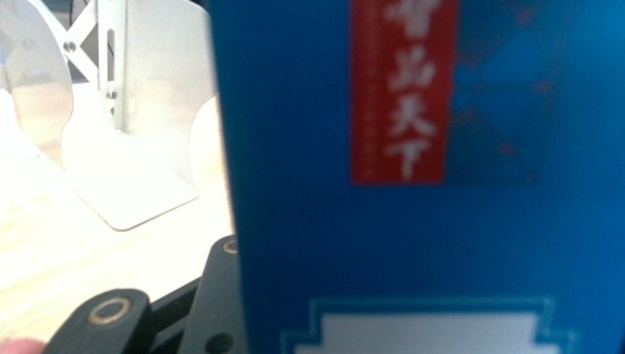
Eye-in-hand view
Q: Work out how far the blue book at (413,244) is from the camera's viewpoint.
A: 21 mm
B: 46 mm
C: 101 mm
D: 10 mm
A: B
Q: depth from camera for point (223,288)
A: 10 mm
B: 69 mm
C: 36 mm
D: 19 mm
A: B
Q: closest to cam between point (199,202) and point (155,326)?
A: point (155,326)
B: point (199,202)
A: A
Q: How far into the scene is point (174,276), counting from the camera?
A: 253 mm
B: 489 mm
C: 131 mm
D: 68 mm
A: A
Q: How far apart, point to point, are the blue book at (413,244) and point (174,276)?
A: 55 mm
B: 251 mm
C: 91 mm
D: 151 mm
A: B
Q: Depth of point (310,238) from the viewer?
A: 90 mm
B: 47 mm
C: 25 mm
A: B
